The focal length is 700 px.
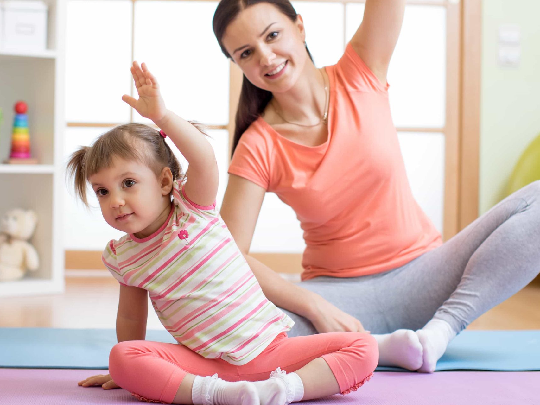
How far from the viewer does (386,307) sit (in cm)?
142

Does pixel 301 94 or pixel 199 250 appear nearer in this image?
pixel 199 250

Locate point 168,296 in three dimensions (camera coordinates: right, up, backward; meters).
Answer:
(-0.16, -0.15, -1.08)

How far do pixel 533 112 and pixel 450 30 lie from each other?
0.47m

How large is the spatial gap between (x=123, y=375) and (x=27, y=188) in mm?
1696

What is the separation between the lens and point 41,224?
8.08 feet

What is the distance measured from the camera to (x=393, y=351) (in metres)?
1.27

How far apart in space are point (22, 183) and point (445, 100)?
5.66ft

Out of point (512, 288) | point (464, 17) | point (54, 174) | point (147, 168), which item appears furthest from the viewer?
point (464, 17)

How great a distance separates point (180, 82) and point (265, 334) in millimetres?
1995

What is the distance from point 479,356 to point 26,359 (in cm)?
88

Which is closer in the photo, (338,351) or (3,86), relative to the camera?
(338,351)

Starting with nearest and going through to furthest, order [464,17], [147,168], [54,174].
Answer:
[147,168], [54,174], [464,17]

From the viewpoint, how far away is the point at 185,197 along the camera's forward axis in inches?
42.8

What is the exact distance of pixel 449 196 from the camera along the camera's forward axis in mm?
2920

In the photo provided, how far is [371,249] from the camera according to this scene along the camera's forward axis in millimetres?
1441

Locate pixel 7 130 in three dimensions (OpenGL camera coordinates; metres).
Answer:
(-1.03, 0.28, -2.71)

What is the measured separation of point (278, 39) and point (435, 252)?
20.9 inches

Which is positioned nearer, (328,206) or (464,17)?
(328,206)

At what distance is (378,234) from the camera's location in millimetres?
1440

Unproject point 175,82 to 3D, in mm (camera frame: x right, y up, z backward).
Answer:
(-398, 505, -2931)

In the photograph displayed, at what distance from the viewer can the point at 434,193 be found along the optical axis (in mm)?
2971

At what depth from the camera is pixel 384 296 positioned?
141 cm
